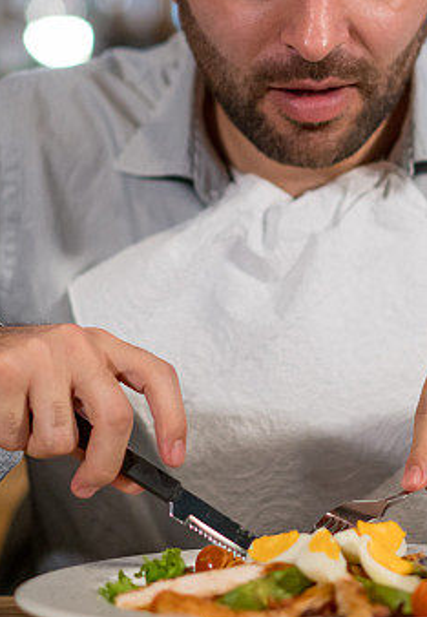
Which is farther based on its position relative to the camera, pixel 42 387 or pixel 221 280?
pixel 221 280

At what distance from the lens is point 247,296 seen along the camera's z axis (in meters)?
1.38

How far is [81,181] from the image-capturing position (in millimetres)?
1495

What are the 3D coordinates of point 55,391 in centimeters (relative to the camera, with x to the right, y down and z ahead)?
(-10, 5, 99)

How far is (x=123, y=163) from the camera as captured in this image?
1465 millimetres

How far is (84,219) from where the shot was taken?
1480mm

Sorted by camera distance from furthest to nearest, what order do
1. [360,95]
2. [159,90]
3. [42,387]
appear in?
[159,90] → [360,95] → [42,387]

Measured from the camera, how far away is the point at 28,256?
149 centimetres

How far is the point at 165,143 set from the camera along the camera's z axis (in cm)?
147

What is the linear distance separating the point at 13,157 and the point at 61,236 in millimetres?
91

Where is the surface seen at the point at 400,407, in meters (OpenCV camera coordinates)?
(0.16, 0.08, 1.34)

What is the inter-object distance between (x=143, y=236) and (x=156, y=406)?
468 mm

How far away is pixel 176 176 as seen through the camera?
146 cm

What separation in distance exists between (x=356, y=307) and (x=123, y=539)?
11.5 inches

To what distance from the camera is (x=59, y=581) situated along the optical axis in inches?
38.7

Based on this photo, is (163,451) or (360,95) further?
(360,95)

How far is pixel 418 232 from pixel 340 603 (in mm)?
618

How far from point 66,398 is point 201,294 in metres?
0.41

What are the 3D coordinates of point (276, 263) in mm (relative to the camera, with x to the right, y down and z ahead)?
(56, -40, 1391)

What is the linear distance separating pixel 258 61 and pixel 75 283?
0.29 meters

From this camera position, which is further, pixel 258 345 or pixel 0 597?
pixel 258 345

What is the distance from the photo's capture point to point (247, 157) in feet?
4.81

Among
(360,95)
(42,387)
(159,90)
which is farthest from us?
(159,90)
